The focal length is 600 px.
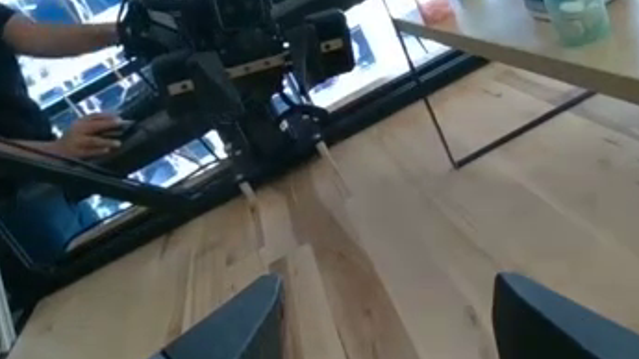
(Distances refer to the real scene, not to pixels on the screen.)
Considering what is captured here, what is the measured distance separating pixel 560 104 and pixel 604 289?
0.269m

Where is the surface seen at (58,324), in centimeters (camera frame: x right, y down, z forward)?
(-28.9, 16.2, 67.0)

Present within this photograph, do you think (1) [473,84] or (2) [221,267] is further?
(1) [473,84]

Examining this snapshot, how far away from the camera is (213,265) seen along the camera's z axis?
0.611 m

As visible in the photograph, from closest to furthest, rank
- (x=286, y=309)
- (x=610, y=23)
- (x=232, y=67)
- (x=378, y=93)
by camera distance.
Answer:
(x=610, y=23), (x=286, y=309), (x=232, y=67), (x=378, y=93)

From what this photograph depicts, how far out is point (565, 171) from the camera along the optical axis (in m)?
0.453

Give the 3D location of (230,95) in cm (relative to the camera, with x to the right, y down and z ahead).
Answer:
(-8.3, -8.0, 57.4)

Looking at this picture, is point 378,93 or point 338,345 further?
point 378,93

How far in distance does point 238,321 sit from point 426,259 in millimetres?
373

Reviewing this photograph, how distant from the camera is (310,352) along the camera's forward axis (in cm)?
41.1

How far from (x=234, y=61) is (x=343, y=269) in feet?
0.769

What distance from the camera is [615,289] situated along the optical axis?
328 mm

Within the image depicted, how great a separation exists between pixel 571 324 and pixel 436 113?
61.7 centimetres

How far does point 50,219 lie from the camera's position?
2.703ft

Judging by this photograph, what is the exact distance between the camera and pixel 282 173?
0.752m

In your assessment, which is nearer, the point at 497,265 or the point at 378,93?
the point at 497,265

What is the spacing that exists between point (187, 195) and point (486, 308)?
1.611 feet

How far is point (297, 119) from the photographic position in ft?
2.522

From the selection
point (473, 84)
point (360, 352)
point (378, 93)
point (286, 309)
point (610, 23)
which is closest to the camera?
point (610, 23)

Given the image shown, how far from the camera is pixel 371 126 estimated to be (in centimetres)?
75.2

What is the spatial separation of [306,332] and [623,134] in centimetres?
28.9

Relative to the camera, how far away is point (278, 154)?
29.72 inches

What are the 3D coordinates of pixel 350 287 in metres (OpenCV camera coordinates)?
(0.025, 0.083, 0.458)
